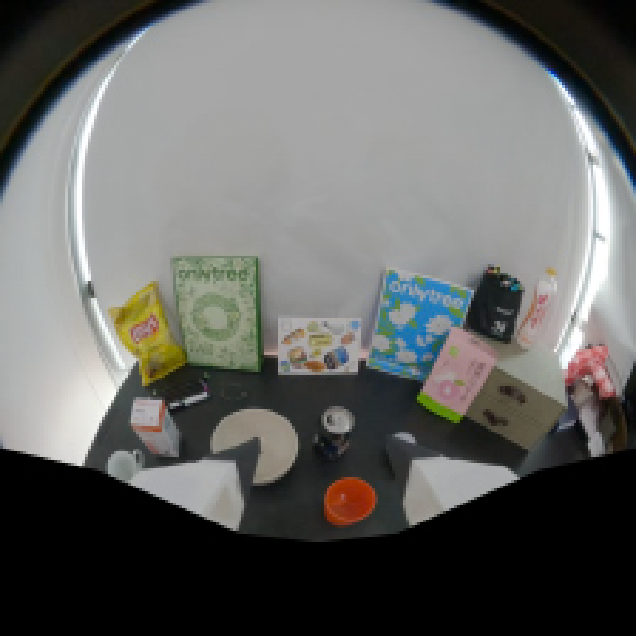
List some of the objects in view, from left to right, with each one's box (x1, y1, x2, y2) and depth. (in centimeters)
yellow chip bag: [108, 281, 187, 386], 49.1 cm
white orange box: [131, 398, 182, 457], 31.2 cm
green onlytree box: [173, 256, 264, 372], 52.8 cm
beige round plate: [210, 409, 298, 486], 42.2 cm
black soda can: [315, 406, 355, 460], 37.1 cm
orange bowl: [324, 477, 378, 525], 33.6 cm
blue floral box: [366, 267, 474, 380], 54.2 cm
pink green box: [417, 327, 497, 423], 47.4 cm
black bag: [466, 270, 522, 344], 47.0 cm

